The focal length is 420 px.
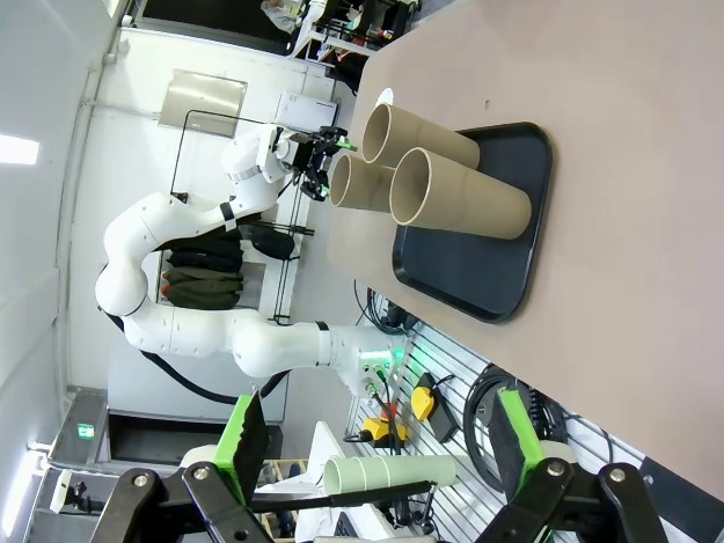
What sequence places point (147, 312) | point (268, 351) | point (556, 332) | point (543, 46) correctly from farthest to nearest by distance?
point (268, 351)
point (147, 312)
point (543, 46)
point (556, 332)

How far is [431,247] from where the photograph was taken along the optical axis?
0.682 meters

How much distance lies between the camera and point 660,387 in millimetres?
300

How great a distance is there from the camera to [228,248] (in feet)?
12.618

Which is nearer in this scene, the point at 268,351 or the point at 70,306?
the point at 268,351

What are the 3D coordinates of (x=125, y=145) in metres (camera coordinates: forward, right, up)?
(3.653, -2.395, 1.294)

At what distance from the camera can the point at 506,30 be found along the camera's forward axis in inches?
21.61

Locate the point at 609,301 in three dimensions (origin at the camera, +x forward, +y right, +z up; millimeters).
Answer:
(370, 249, -29)

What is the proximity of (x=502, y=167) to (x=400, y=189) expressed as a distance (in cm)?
16.5

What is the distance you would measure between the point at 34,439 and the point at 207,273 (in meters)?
2.427

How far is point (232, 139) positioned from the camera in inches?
157.38

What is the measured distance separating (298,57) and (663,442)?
4245 mm

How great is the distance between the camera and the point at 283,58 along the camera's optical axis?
13.182 ft

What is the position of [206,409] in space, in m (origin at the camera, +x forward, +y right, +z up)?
(4.401, -1.785, -1.571)

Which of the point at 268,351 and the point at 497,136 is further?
the point at 268,351

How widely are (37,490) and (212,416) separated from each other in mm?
2286

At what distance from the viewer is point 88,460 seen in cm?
316.8

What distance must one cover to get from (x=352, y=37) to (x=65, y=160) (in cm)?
281.7

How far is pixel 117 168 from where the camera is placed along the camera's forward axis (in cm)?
367.3

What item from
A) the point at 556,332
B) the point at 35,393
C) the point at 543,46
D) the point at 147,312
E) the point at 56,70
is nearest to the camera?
the point at 556,332

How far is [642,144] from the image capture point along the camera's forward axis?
1.126 ft

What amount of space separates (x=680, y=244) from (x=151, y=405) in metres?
4.945

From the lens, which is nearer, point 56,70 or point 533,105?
point 533,105
